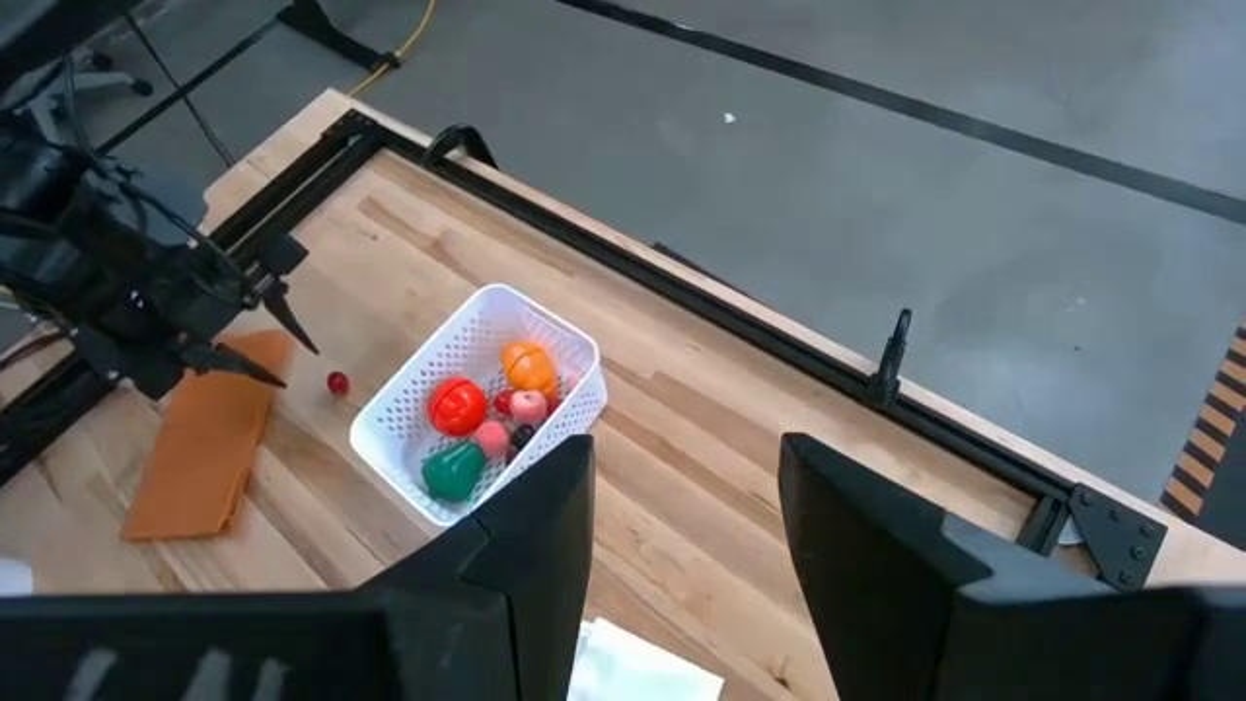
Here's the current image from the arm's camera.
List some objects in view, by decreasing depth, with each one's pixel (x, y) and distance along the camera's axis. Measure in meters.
1. orange cloth: [201, 460]; 0.639 m
2. orange fruit: [526, 365]; 0.603 m
3. pink toy fruit: [530, 405]; 0.590 m
4. pink toy fruit: [491, 437]; 0.577 m
5. red tomato: [456, 407]; 0.576 m
6. white plastic basket: [390, 433]; 0.574 m

